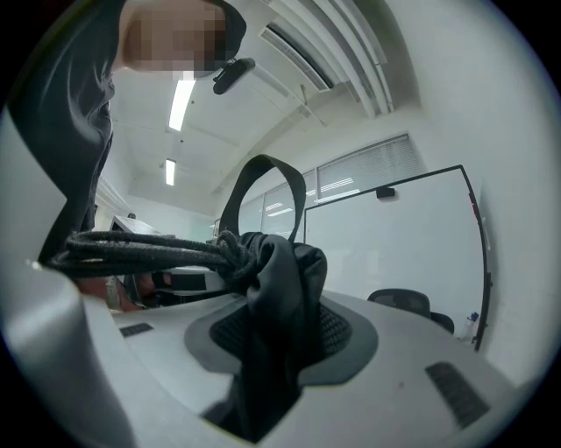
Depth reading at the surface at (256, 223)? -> Relative to the camera, the surface at (256, 223) sits at a depth of 235 cm.
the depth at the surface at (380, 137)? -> Seen from the camera, the surface at (380, 137) lies at a depth of 101 cm.
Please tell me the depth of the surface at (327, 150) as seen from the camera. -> The depth at the surface at (327, 150) is 149 cm.
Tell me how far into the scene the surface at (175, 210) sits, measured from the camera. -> The depth of the surface at (175, 210) is 344 cm.
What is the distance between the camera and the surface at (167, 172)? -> Looking through the camera, the surface at (167, 172) is about 238 cm away.
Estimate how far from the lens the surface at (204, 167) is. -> The surface at (204, 167) appears at a camera distance of 311 cm.
